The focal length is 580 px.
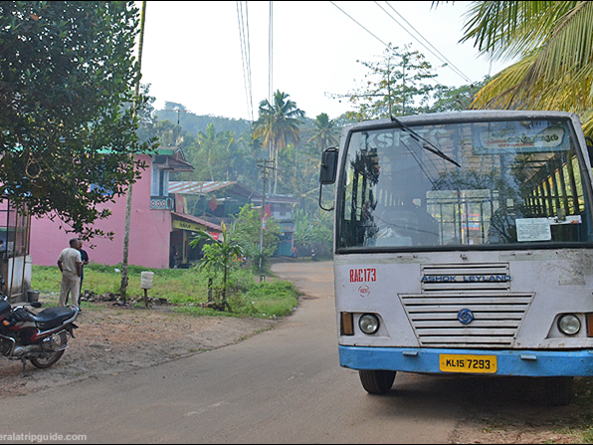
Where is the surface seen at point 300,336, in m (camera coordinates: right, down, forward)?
(0.09, 2.41, 12.27)

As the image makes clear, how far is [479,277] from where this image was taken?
5.19 metres

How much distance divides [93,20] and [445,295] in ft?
24.0

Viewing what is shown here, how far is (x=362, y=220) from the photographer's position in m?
5.71

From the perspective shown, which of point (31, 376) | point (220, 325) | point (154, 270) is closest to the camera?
point (31, 376)

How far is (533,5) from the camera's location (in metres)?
6.55

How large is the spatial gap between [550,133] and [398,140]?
143 cm

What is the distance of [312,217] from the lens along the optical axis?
2536 inches

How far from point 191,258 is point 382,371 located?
30.9 m

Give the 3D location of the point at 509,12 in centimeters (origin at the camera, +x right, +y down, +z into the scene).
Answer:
(245, -241, 672)

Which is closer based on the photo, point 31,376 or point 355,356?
point 355,356

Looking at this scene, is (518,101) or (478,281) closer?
(478,281)

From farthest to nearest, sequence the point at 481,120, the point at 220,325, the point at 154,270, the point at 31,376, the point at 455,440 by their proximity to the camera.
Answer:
the point at 154,270, the point at 220,325, the point at 31,376, the point at 481,120, the point at 455,440

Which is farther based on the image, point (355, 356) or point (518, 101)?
point (518, 101)

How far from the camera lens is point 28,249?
14.6 m

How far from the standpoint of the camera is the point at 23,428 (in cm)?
501

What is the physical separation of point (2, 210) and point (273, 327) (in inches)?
277

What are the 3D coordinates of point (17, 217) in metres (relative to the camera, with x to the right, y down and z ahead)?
(-6.64, -0.12, 13.71)

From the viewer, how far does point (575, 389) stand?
21.9 ft

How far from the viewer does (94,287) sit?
19.5 m

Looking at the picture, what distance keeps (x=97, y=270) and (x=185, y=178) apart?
1128 inches

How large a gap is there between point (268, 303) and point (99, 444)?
14.6 metres

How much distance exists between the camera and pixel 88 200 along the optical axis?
10.2 meters
